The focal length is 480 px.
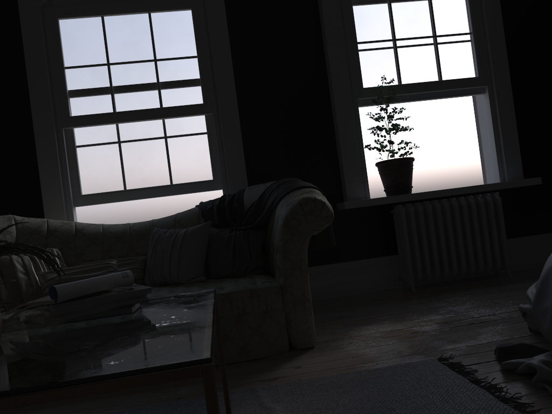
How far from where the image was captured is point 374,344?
2897mm

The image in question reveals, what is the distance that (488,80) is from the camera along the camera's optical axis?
15.9 feet

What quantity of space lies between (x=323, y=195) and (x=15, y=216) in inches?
95.4

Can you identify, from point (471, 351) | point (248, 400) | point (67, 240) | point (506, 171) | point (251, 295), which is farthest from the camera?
point (506, 171)

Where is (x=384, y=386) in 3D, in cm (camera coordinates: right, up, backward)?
(49, -77, -217)

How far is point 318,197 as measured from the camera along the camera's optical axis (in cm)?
301

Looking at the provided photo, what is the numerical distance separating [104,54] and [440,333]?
372cm

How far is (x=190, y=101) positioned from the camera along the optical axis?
14.8 feet

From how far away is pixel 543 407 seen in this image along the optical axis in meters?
1.78

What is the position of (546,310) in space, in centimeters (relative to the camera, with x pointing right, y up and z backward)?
(129, -45, -228)

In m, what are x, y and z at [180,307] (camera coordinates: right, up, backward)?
(-0.33, -0.31, -1.63)

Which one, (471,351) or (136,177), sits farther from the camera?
(136,177)

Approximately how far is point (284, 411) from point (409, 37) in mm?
4002

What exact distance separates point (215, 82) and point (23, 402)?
3.92m

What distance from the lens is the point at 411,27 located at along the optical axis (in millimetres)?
4779

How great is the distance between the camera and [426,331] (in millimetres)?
3041

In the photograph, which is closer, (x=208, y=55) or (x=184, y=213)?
(x=184, y=213)

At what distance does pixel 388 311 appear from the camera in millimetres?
3738

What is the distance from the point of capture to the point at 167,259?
137 inches

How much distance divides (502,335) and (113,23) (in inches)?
162

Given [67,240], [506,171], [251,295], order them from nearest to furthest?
[251,295] < [67,240] < [506,171]

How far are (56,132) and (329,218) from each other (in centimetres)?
279

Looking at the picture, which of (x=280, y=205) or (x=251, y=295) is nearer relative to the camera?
(x=251, y=295)
